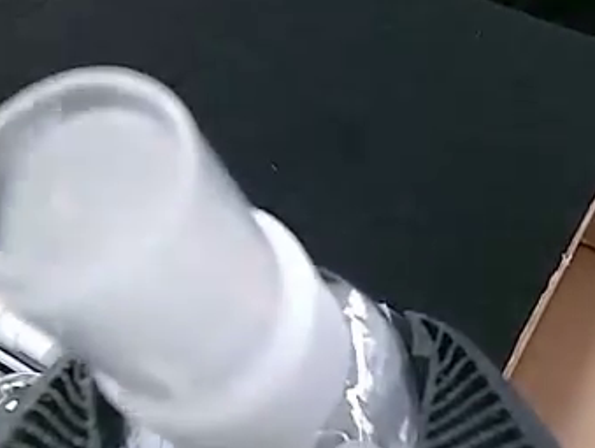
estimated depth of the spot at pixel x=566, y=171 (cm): 35
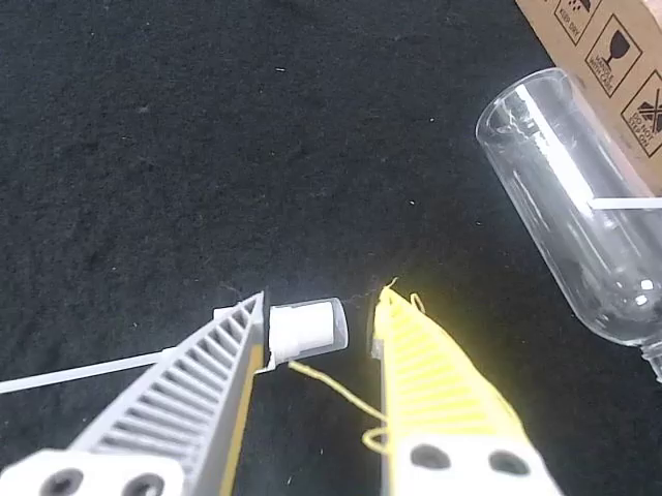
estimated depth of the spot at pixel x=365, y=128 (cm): 24
